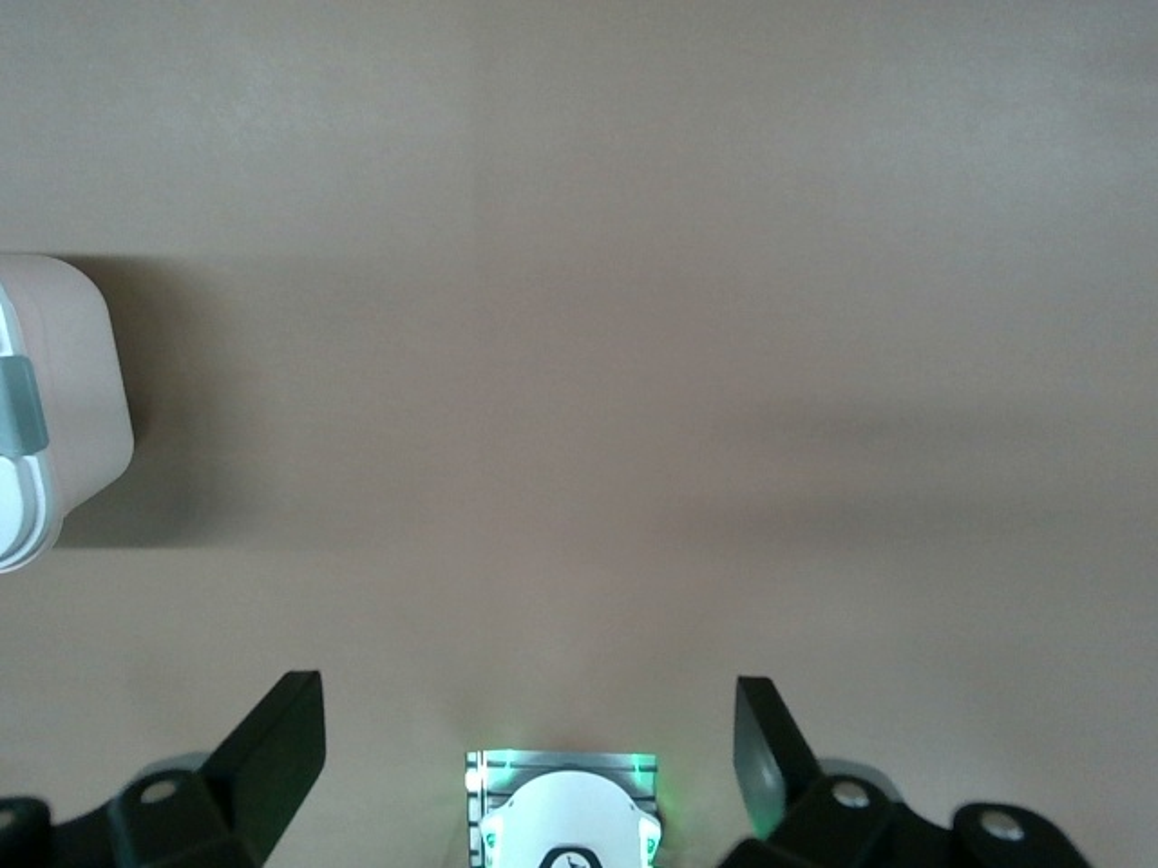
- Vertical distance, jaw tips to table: 18 in
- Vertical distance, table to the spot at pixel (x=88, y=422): 3 in
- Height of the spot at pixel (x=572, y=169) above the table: 0 in
